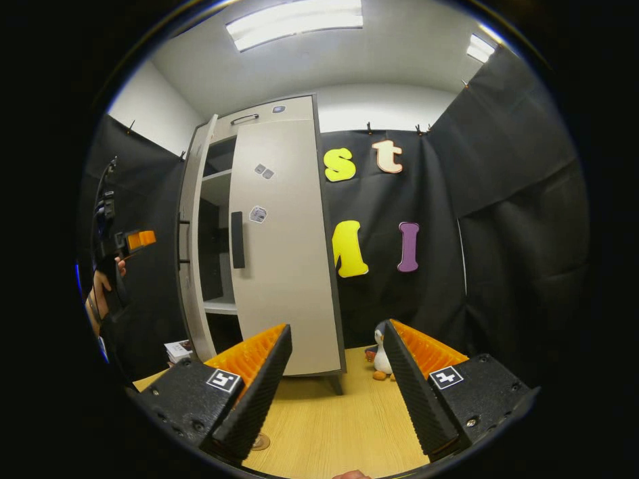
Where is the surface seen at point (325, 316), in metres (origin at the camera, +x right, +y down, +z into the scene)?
(0.013, 0.195, 0.432)

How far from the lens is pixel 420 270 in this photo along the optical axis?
0.968 metres

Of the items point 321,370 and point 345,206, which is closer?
point 321,370

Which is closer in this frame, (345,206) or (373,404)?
(373,404)

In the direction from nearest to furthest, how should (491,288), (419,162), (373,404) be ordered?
(373,404), (491,288), (419,162)

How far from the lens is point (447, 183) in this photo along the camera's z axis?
0.995 m

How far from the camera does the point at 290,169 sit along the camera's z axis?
50.6 cm

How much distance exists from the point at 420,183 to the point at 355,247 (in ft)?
1.917

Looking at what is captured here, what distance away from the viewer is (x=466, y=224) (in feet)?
2.891

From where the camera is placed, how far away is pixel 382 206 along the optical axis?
102.1cm

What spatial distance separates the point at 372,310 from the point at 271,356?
95.5 cm

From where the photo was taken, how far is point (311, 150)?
521mm

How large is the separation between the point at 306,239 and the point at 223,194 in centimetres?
51.0

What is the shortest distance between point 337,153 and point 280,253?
894 mm

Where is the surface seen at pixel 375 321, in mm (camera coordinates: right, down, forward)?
(281, 466, 937)

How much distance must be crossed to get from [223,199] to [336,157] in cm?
67.4

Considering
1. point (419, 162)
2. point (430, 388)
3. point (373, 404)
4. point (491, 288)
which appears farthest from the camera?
point (419, 162)

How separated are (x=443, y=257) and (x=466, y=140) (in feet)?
2.510

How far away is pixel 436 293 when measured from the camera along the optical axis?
93.8cm

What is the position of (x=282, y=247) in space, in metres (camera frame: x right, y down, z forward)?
(-0.084, 0.021, 0.463)

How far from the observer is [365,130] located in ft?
3.662

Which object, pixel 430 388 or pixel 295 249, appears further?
pixel 295 249

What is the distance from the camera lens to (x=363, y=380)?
0.463 meters
